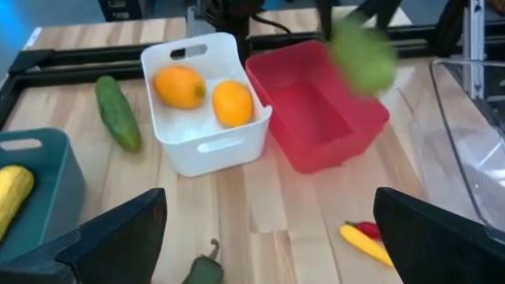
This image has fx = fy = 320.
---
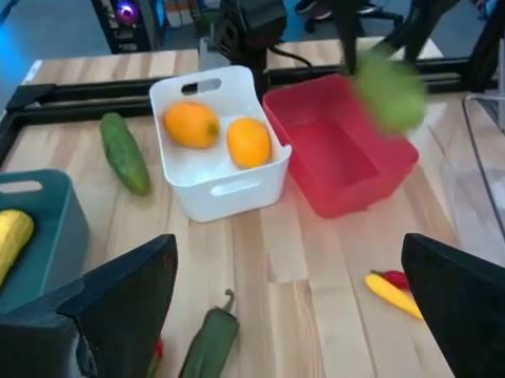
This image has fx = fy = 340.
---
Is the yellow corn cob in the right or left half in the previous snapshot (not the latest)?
left

